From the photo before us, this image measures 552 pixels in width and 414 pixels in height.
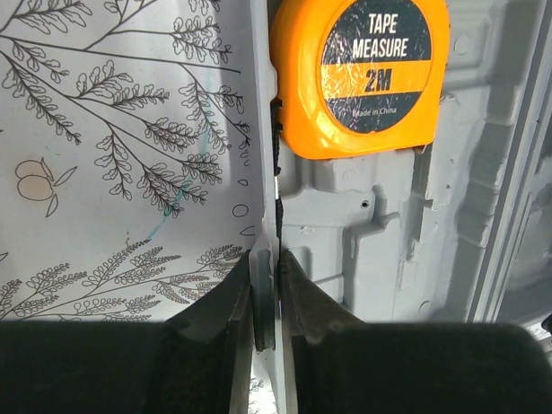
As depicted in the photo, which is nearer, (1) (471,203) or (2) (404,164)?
(2) (404,164)

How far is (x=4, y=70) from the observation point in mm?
95

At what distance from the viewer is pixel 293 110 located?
0.342 feet

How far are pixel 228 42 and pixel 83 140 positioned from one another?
0.183 ft

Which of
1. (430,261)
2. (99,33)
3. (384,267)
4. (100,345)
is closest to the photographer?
(100,345)

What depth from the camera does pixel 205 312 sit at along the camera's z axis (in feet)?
0.269

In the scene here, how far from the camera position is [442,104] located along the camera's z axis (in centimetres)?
13.2

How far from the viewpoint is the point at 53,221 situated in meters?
0.115

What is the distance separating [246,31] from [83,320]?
0.397 ft

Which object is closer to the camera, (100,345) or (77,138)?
(100,345)

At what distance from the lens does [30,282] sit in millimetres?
119

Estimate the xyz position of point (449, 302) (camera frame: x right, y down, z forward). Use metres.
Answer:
(0.101, 0.055, 0.200)

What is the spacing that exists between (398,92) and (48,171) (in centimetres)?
11.4

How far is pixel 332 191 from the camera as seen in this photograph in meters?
0.127

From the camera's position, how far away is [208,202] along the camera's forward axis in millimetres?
133

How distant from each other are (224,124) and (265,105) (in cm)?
2.5

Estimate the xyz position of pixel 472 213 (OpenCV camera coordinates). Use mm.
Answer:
(99, 3, 174)

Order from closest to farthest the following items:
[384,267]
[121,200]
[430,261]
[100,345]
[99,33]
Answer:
[100,345]
[99,33]
[121,200]
[384,267]
[430,261]

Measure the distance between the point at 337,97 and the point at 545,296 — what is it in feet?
0.779

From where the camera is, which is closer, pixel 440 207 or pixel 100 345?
pixel 100 345

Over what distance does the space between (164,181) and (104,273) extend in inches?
1.64

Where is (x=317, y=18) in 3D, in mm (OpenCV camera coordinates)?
(11, -51, 95)

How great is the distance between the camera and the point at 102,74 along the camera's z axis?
0.104 meters
